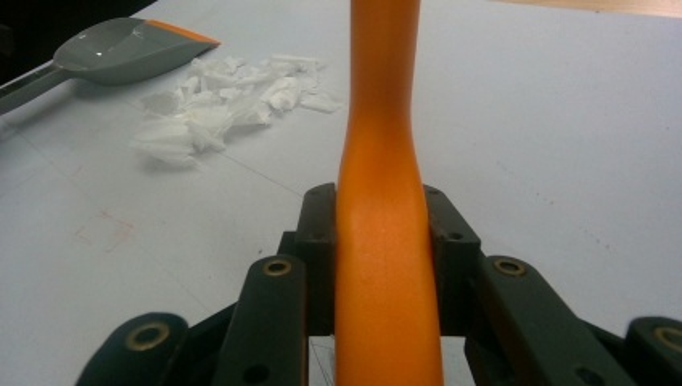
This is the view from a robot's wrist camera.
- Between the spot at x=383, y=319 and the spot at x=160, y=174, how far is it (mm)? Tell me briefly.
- Between the spot at x=160, y=174 and the spot at x=383, y=319, the distance is 270 millimeters.
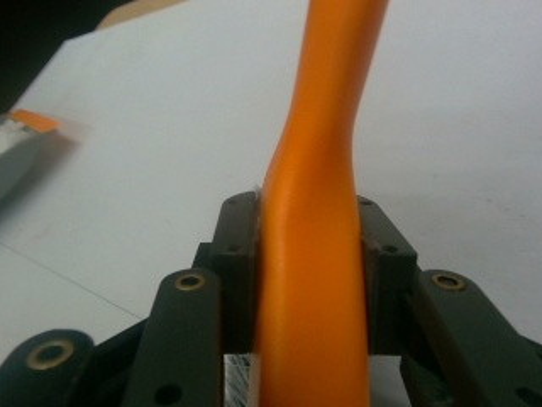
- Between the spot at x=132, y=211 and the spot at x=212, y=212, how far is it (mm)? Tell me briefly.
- Between the spot at x=212, y=212 and the spot at x=132, y=211, the distance is 68 millimeters.
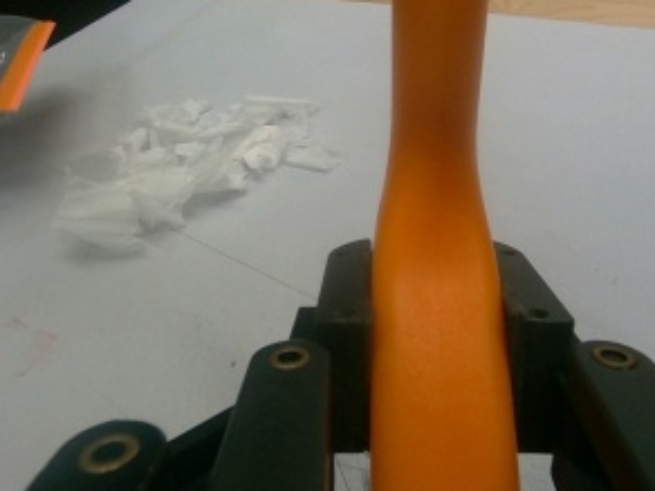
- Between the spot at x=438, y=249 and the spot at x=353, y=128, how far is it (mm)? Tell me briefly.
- Between the spot at x=353, y=128 and the spot at x=438, y=249, the distance is 260 millimeters.
